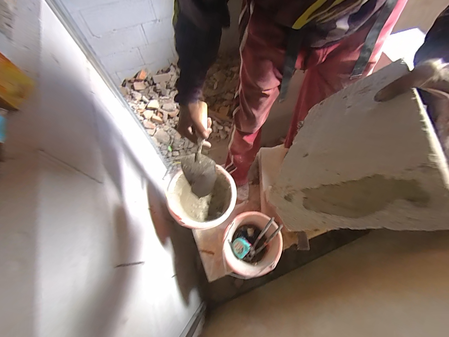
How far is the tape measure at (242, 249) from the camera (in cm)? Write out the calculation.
Edge pixels: (247, 240), (234, 254)
Physical size parallel to the image plane ~ 8.8 cm
Size in pixels = sqrt((247 - 234)**2 + (254 - 240)**2) = 19 px
Focal length ~ 190 px
Distance from the camera = focal length * physical size / size in pixels = 190 * 8.8 / 19 = 88.0 cm
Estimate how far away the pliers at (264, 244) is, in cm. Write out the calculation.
Edge pixels: (279, 223), (250, 261)
Physical size parallel to the image plane ~ 20.9 cm
Size in pixels = sqrt((279 - 250)**2 + (261 - 223)**2) = 48 px
Distance from the camera = focal length * physical size / size in pixels = 190 * 20.9 / 48 = 82.7 cm
